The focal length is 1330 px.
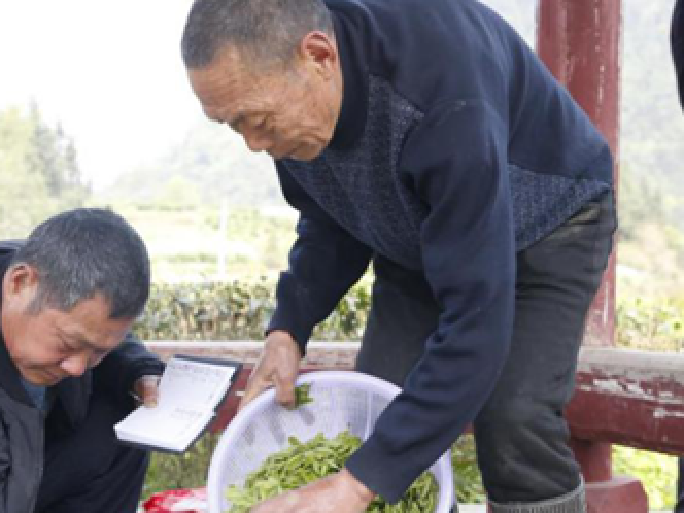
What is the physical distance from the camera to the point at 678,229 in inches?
1381

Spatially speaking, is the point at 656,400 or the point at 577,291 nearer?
the point at 577,291

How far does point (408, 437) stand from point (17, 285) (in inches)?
32.5

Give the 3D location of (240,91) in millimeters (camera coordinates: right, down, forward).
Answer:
(-188, -303, 2439)

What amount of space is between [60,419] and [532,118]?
1423mm

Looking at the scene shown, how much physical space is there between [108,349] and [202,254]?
19256 millimetres

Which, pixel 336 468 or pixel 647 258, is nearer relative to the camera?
pixel 336 468

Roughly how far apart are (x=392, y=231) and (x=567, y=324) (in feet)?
1.43

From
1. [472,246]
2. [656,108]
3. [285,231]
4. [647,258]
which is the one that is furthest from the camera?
[656,108]

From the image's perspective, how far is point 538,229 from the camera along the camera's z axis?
9.49 ft

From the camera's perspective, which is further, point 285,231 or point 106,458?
point 285,231

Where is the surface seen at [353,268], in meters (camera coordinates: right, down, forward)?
(0.03, 0.03, 3.32)

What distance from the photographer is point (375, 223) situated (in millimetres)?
2883

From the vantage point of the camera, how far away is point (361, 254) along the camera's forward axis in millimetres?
3329

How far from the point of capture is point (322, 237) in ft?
10.7

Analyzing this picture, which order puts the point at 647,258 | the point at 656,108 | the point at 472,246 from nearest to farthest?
the point at 472,246 < the point at 647,258 < the point at 656,108

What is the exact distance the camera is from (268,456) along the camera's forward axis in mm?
3026

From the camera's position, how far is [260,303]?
23.9ft

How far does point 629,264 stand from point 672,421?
94.8 ft

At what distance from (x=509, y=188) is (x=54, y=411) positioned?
4.51 ft

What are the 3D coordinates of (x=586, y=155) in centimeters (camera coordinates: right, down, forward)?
(54, -22, 293)

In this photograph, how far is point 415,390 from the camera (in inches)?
99.7

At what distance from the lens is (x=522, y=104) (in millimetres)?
2802
